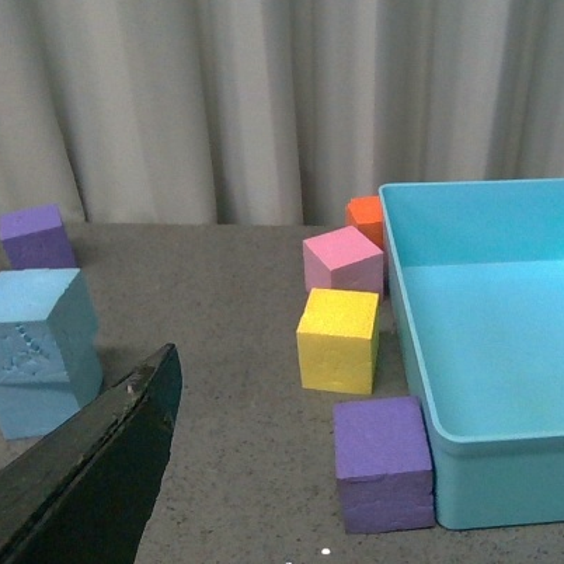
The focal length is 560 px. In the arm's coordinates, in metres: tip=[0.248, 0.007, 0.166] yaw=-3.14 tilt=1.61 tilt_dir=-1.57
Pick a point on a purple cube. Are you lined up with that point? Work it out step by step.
Purple cube: pixel (385, 466)
Spot straight below the gripper: below the image
Error right in the image ≈ 0.005 m
Error up in the image ≈ 0.154 m
Image right, in the arm's axes = (cos(yaw), sin(yaw)) = (cos(-3.14), sin(-3.14)) = (-1.000, -0.002)
Image up, in the arm's axes = (-sin(yaw), cos(yaw)) = (0.002, -1.000)
Move = error right × image right + error up × image up = 0.005 × (-1.000, -0.002) + 0.154 × (0.002, -1.000) = (-0.005, -0.154) m
Goal = tip + move = (0.248, 0.007) + (-0.005, -0.154) = (0.243, -0.147) m
Distance to move = √((-0.005)² + (-0.154)²) = 0.154 m
Lined up (within 0.02 m)? 0.154 ≥ 0.02, so no
